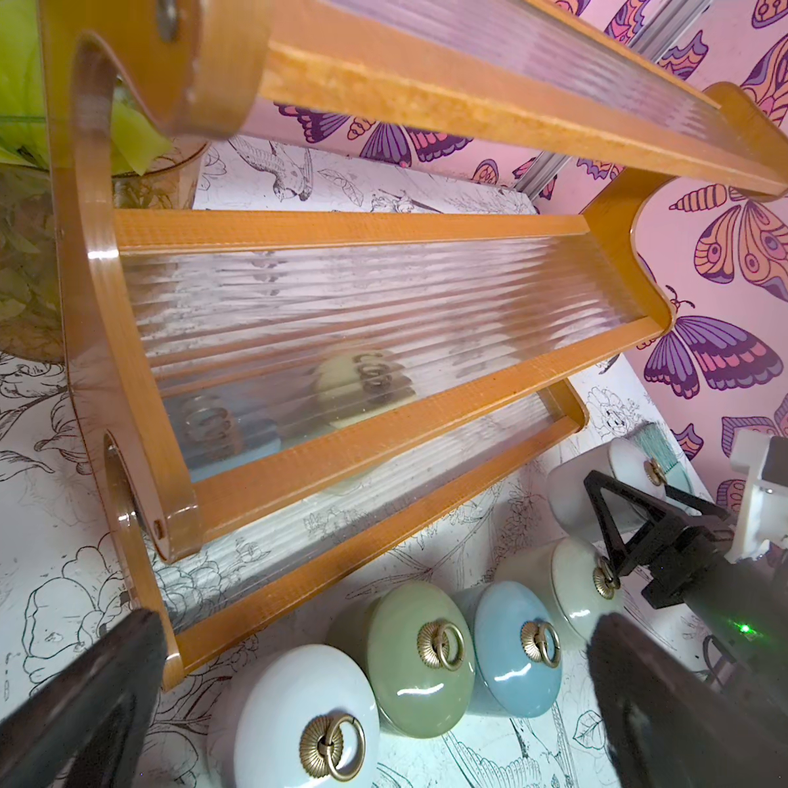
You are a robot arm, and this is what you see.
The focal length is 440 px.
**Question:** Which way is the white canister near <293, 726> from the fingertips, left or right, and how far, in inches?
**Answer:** Left by 1.6 in

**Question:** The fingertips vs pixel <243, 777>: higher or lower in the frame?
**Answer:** Higher

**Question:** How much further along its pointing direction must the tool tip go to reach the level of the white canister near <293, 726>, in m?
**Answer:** 0.055 m

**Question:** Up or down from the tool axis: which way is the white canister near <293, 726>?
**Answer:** Down

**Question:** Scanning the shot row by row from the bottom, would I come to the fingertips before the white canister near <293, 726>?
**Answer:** No

